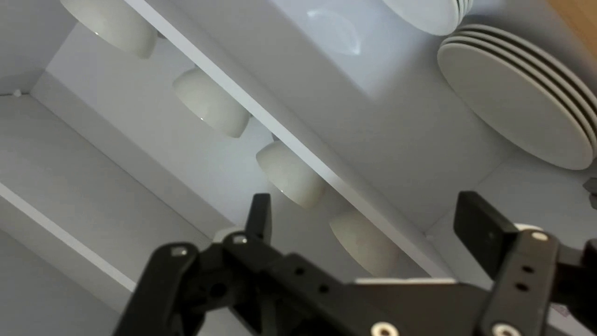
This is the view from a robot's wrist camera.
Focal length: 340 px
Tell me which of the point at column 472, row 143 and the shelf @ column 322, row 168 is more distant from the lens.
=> The point at column 472, row 143, by depth.
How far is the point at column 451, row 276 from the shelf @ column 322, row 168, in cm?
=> Around 27.2cm, point to point.
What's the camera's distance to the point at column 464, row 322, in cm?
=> Maybe 8.2cm.
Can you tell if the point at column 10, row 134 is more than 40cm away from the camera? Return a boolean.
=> true
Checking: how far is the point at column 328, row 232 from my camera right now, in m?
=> Somewhere near 0.720m.
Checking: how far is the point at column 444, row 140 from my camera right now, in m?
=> I'd say 0.667m.
